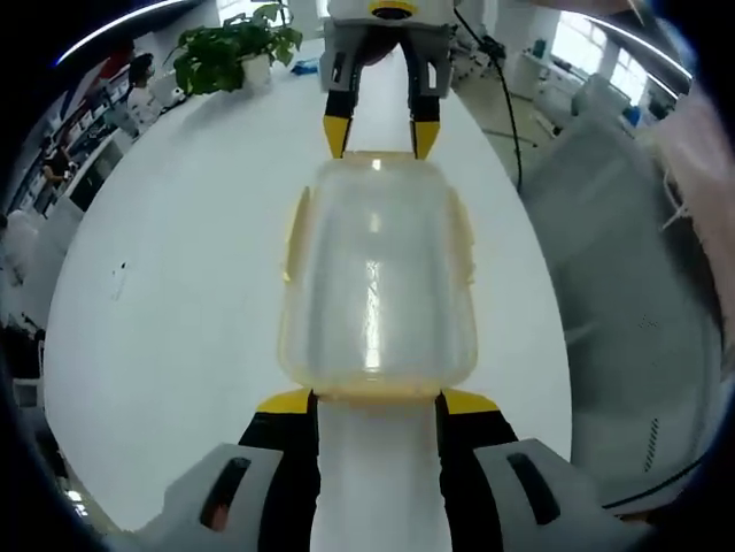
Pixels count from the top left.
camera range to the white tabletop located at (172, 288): 21.1 centimetres
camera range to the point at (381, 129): 33.4 centimetres
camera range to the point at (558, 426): 14.7 centimetres
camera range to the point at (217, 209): 26.2 centimetres
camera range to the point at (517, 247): 23.4 centimetres
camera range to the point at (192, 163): 32.6 centimetres
